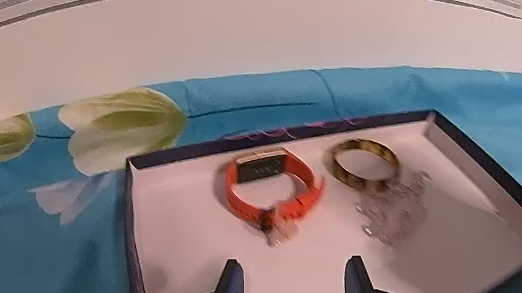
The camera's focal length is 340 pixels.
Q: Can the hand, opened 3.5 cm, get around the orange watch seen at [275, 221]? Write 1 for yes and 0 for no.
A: 0
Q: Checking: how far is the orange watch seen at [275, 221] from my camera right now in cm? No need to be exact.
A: 22
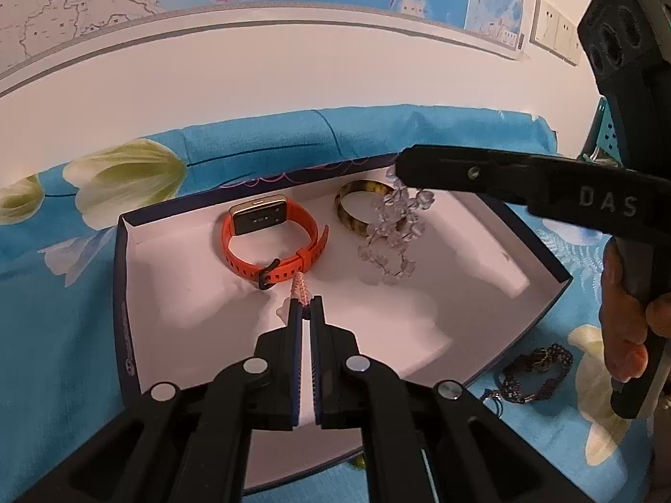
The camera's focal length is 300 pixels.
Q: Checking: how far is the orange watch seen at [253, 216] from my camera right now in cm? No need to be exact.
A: 21
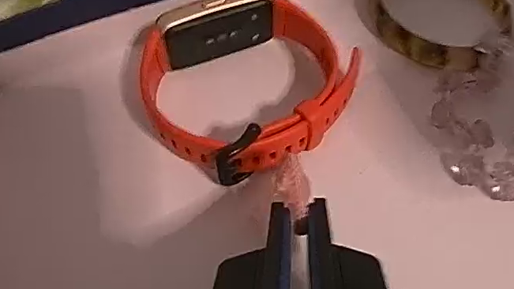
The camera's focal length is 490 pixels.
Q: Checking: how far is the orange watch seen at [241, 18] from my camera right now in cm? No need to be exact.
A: 17
